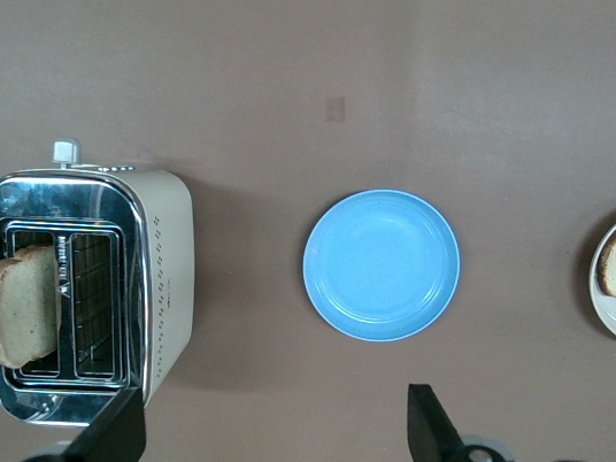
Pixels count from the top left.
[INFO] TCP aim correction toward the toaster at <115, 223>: Left: 6.3 inches, up: 1.8 inches.
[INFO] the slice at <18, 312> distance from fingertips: 12.9 inches.
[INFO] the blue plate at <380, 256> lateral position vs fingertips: Right: 4.2 inches.
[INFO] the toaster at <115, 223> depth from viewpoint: 15.6 inches.
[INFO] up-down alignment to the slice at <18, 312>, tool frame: Down: 1.2 inches.
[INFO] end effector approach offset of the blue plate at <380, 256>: 16.5 inches.
